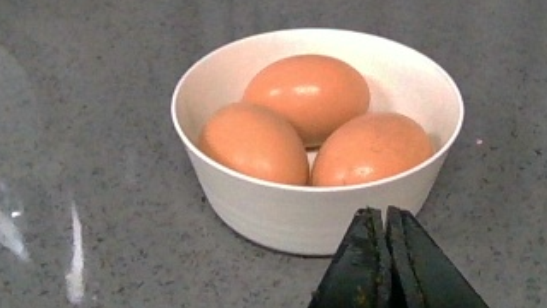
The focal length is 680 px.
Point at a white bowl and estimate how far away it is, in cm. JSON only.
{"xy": [286, 218], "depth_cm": 24.5}
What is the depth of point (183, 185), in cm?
30.3
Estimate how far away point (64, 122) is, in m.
0.344
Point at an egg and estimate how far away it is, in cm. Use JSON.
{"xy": [382, 144], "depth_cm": 25.5}
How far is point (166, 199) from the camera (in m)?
0.295
